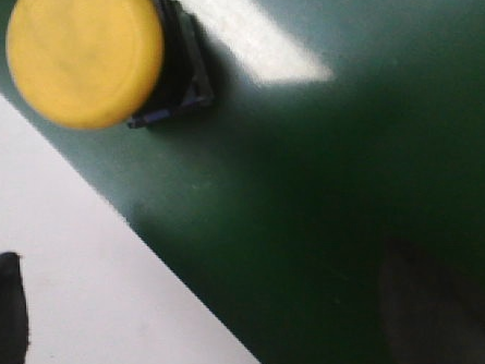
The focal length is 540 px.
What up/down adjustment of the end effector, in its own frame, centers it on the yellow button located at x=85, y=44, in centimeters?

4.8 up

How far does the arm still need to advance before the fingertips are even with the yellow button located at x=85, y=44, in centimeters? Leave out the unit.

2.7

